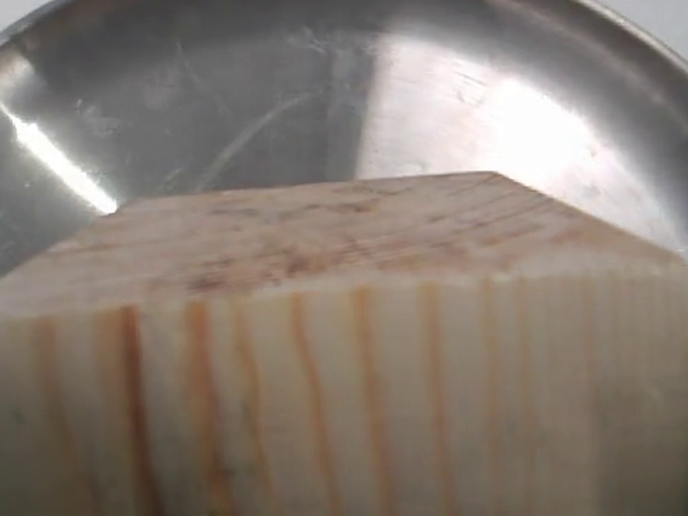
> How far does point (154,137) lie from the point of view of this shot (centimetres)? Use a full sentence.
From the lens, point (154,137) is about 20.2 centimetres away.
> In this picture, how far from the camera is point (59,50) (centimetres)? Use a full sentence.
From the viewpoint of this photo, point (59,50) is 20.1 centimetres away.
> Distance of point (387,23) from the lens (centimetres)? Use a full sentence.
Seen from the camera, point (387,23) lies at a depth of 20.6 centimetres.
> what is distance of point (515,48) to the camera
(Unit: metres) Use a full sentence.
The camera is separated from point (515,48) by 0.203 metres.
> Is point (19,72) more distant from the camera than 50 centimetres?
No.
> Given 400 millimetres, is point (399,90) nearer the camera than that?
Yes.
